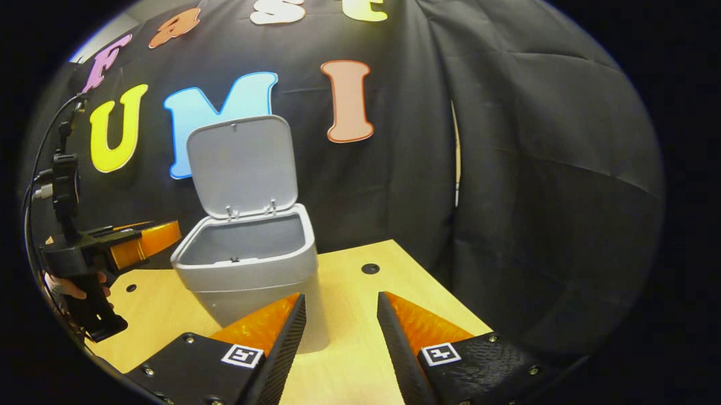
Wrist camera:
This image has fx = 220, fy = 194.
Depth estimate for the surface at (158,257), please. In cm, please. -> It's roughly 49.3 centimetres from the lens.
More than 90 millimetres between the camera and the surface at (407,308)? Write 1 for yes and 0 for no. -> 1
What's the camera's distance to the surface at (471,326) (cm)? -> Close to 35.9 centimetres.
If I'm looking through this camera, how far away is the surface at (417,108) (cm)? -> Around 64.4 centimetres.
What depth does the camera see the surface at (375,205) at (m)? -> 0.741 metres.
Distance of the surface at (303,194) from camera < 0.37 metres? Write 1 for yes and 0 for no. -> 0
